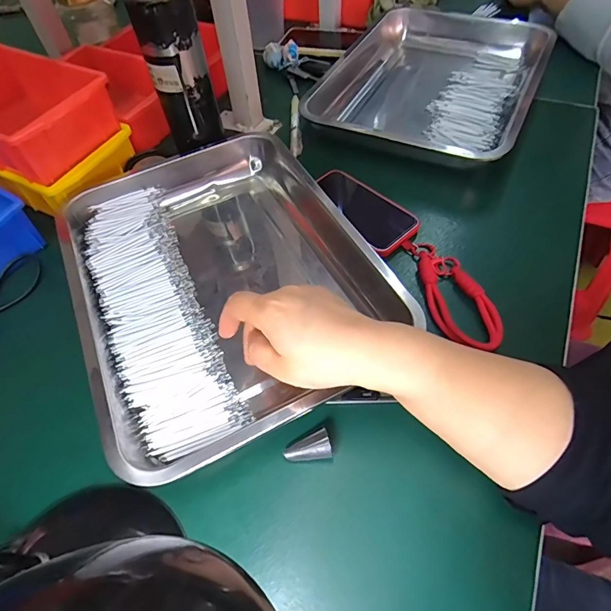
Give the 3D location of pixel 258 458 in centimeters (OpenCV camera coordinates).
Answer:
(-3.7, 11.9, 31.9)

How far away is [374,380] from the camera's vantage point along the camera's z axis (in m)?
0.26

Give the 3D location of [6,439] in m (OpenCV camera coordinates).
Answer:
(-0.258, 0.115, 0.352)

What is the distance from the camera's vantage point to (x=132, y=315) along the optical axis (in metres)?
0.37

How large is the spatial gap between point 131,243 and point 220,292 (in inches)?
4.04

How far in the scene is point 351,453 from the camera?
1.043 ft

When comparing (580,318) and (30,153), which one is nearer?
(30,153)

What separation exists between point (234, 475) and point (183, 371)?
94mm

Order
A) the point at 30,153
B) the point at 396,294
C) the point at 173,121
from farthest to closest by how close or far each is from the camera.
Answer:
1. the point at 173,121
2. the point at 30,153
3. the point at 396,294

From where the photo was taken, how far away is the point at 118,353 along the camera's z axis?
13.75 inches

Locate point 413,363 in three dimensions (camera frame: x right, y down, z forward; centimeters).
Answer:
(6.8, 3.6, 25.6)

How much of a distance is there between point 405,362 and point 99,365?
0.787 ft

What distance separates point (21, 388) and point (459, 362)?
1.274 ft

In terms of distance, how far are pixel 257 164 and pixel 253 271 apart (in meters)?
0.17

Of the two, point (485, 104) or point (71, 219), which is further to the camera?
point (485, 104)

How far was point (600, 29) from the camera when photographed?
1.990 feet

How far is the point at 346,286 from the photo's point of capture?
390mm

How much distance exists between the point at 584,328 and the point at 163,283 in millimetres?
1294

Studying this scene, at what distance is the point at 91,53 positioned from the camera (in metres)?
0.61

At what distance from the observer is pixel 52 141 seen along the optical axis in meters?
0.43

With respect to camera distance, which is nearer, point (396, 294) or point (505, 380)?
point (505, 380)

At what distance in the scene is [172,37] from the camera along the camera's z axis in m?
0.40

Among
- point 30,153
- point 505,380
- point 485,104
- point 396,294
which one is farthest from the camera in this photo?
point 485,104
